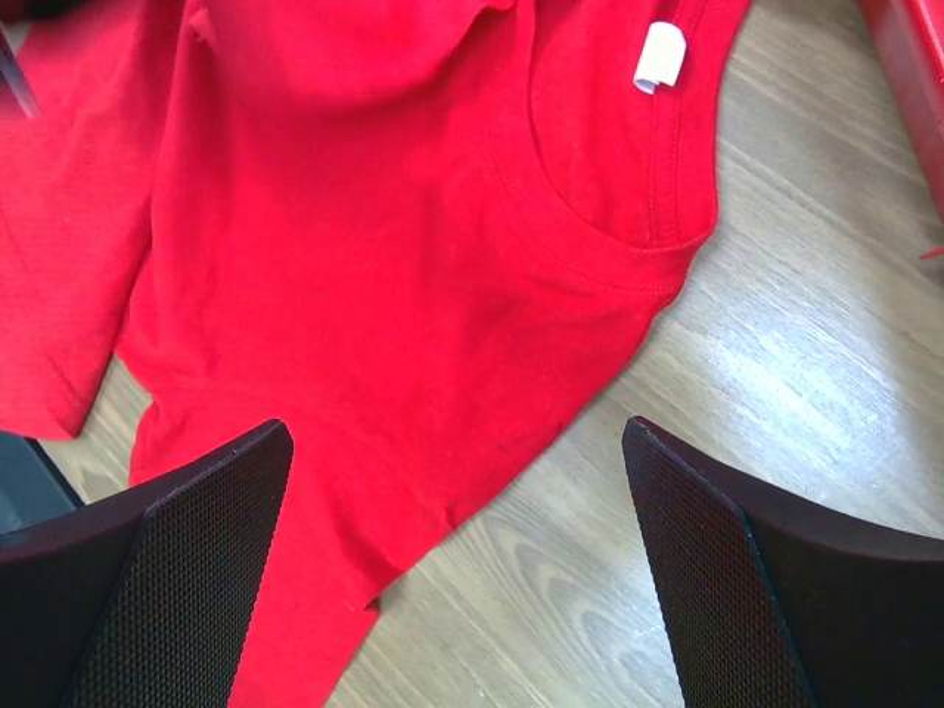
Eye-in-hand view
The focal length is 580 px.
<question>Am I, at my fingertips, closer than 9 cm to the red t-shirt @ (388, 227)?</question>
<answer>No.</answer>
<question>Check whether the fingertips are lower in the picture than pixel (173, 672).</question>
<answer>No.</answer>
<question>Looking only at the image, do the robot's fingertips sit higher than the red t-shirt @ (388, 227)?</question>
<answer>No.</answer>
